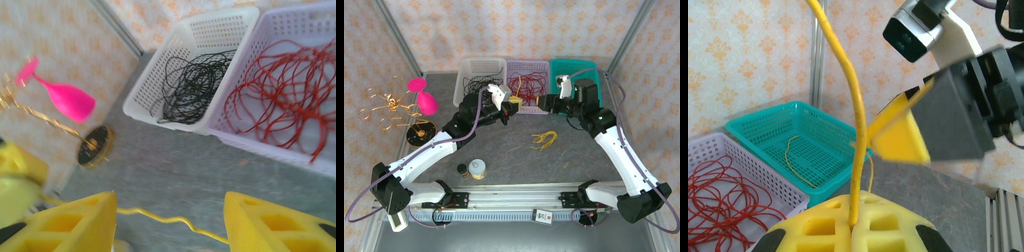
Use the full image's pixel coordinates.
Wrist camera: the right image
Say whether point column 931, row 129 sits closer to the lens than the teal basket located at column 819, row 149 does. Yes
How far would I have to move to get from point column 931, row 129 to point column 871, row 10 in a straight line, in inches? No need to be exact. 25 inches
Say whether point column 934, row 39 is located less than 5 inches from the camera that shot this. No
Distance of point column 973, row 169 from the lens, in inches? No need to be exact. 26 inches
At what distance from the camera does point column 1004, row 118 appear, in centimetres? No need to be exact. 13 centimetres
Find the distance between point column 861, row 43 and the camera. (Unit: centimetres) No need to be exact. 69 centimetres
